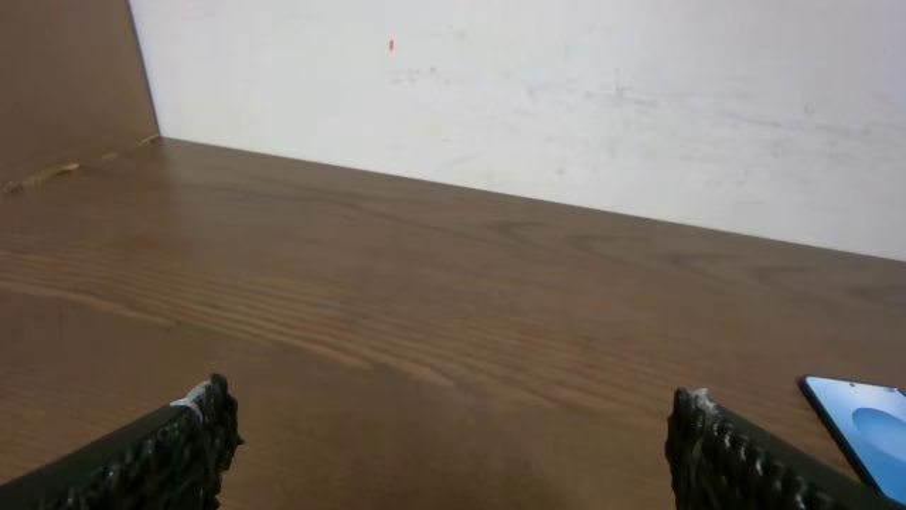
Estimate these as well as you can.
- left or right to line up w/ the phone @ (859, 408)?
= right
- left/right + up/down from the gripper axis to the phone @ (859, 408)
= 0.293 m to the right; 0.173 m down.
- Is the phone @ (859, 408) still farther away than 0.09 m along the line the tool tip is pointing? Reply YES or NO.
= YES.
